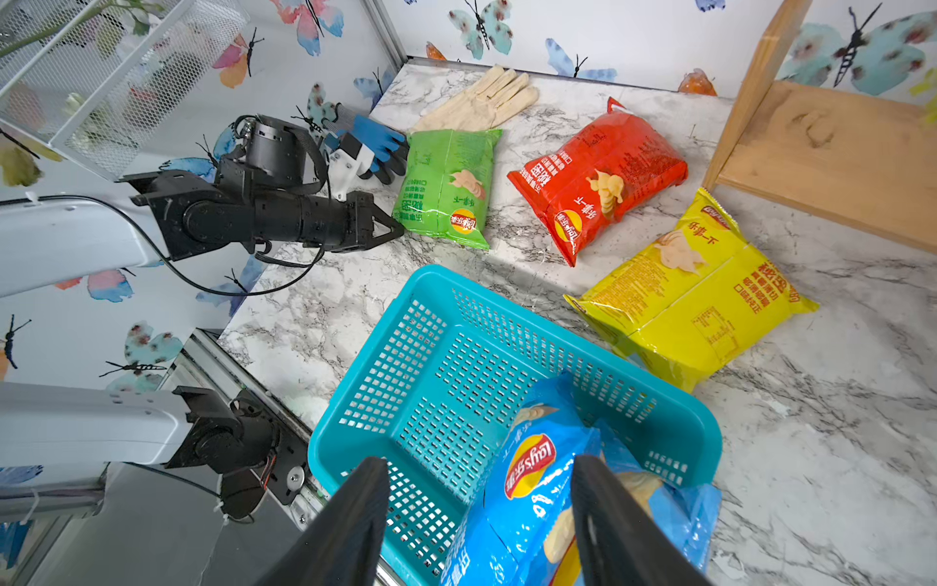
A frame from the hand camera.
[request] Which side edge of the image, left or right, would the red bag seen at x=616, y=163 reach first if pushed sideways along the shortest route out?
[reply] right
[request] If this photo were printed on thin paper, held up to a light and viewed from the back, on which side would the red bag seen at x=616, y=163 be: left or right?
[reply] left
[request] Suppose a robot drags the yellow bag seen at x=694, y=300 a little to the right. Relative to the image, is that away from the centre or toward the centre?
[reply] away from the centre
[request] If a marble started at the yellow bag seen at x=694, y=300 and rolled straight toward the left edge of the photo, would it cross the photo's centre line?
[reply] yes
